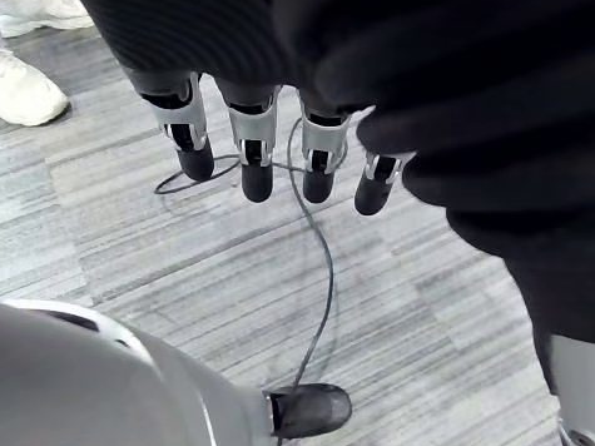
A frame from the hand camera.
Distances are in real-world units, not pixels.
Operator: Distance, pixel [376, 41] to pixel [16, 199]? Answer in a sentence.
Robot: A straight line from pixel [376, 41] to pixel [16, 199] would be 75.9 centimeters long.
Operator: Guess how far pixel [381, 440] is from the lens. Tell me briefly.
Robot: Pixel [381, 440] appears at a camera distance of 48.5 centimeters.
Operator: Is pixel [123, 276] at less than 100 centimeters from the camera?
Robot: Yes
